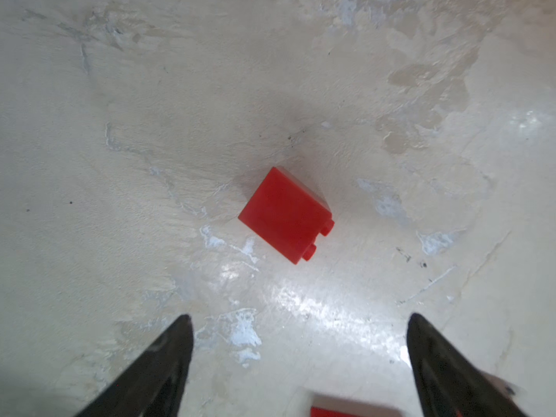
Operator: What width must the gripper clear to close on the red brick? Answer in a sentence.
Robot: For the red brick, the width is 3.8 cm.
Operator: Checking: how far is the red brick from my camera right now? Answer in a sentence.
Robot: From the look of it, the red brick is 13.3 cm from the camera.
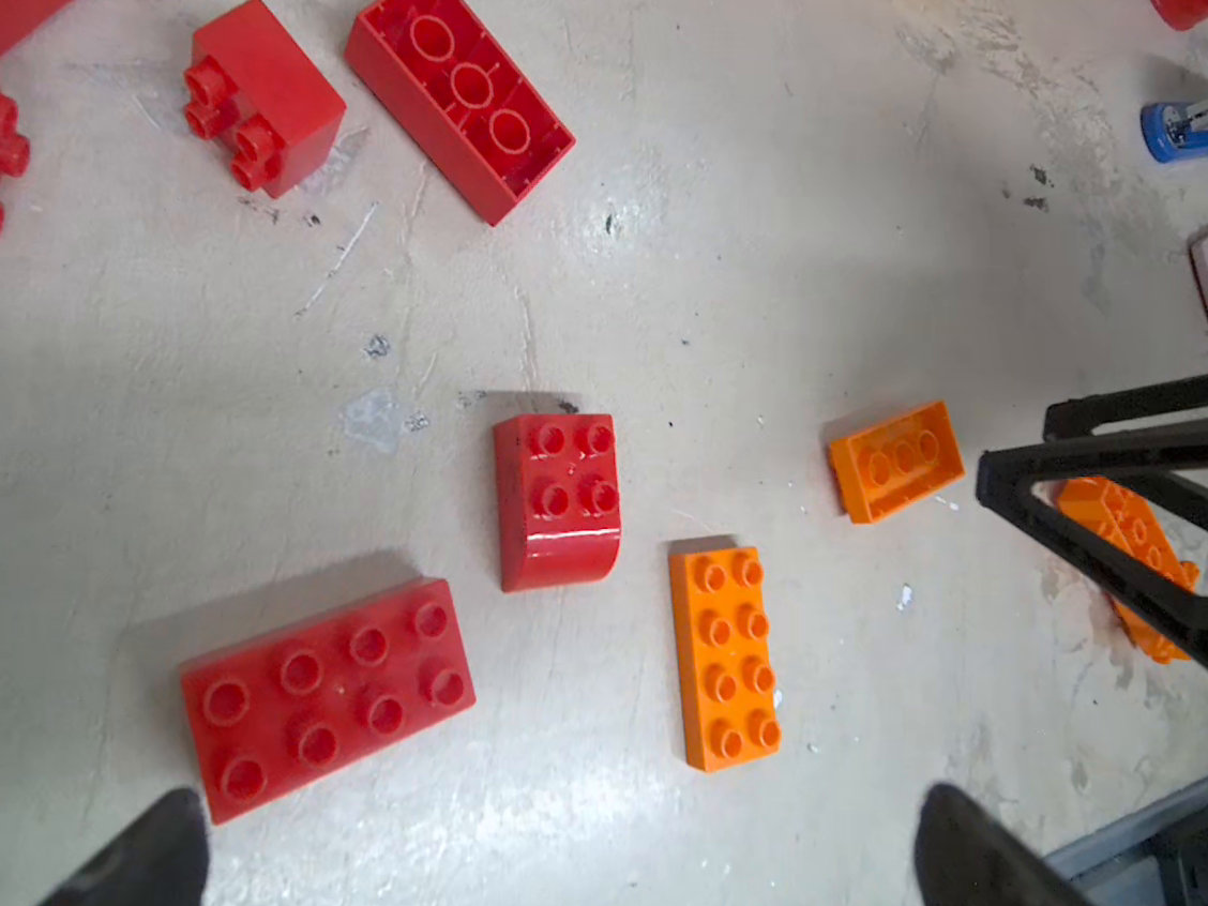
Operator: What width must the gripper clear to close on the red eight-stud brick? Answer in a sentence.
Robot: For the red eight-stud brick, the width is 3.4 cm.
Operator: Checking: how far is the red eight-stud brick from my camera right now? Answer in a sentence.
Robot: From the look of it, the red eight-stud brick is 17.0 cm from the camera.
